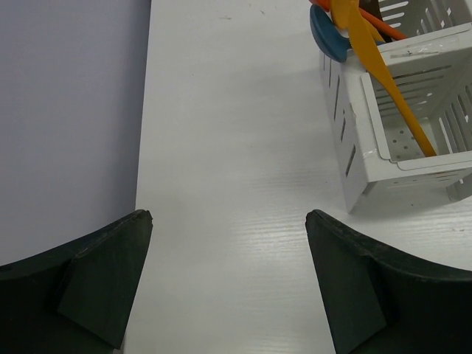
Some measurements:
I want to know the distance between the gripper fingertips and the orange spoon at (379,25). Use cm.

About 20.8 cm from the orange spoon at (379,25).

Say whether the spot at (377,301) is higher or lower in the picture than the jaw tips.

The spot at (377,301) is lower in the picture.

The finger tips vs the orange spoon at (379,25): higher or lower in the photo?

In the photo, the finger tips appear lower than the orange spoon at (379,25).

